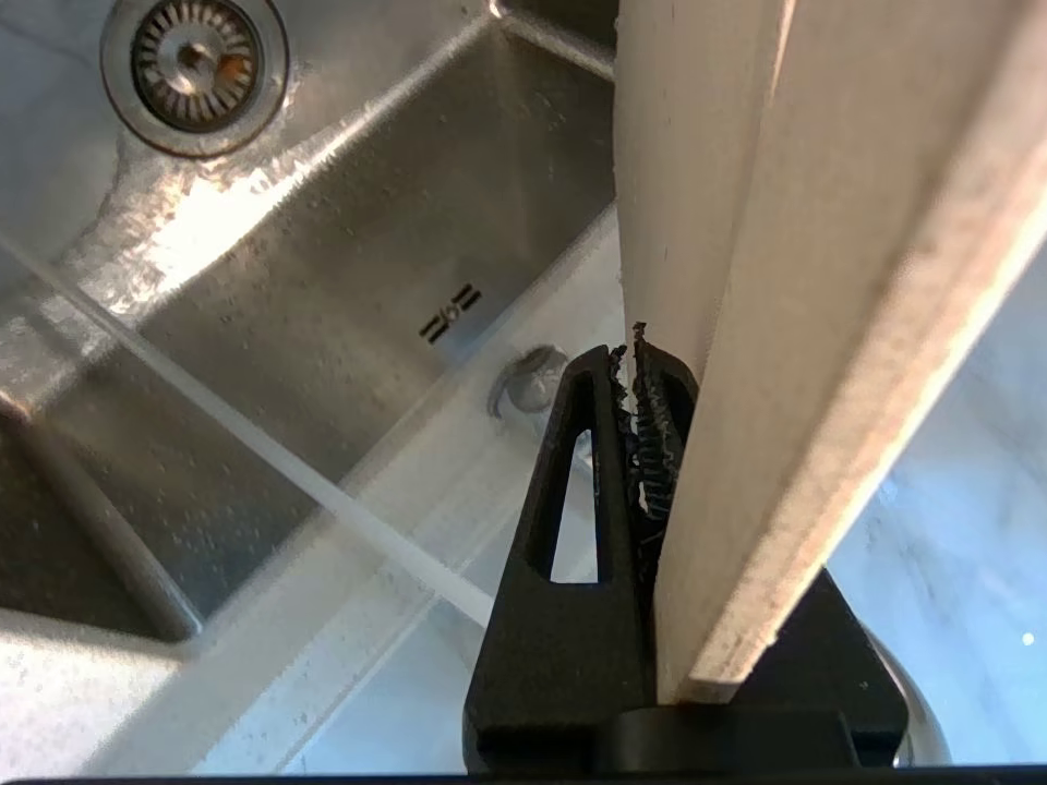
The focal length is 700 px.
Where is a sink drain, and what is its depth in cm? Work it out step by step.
Pixel: (195, 58)
Edges: (105, 78), (285, 78)
Span in pixels = 285 - 105 = 180 px
True span: about 11.0 cm
Depth = focal length * true span / span in pixels = 700 * 11.0 / 180 = 42.8 cm
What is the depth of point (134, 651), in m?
0.350
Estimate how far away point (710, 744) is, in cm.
6.5
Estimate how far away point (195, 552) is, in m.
0.417
